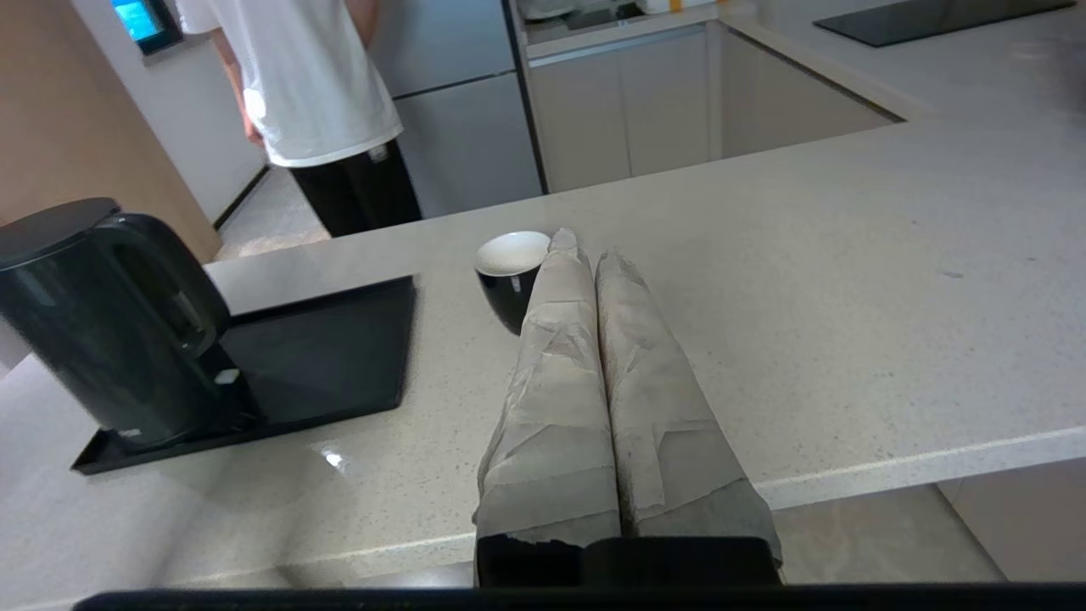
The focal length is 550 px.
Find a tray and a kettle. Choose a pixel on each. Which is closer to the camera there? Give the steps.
Tray: at (315, 349), depth ~ 68.6 cm
Kettle: at (111, 299), depth ~ 50.1 cm
Depths: 50.1 < 68.6
Answer: kettle
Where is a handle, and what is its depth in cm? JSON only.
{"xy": [133, 232], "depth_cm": 48.4}
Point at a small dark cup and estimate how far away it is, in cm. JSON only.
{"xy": [511, 255], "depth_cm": 64.3}
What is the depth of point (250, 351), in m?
0.706
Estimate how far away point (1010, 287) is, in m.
0.559
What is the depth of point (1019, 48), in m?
1.059
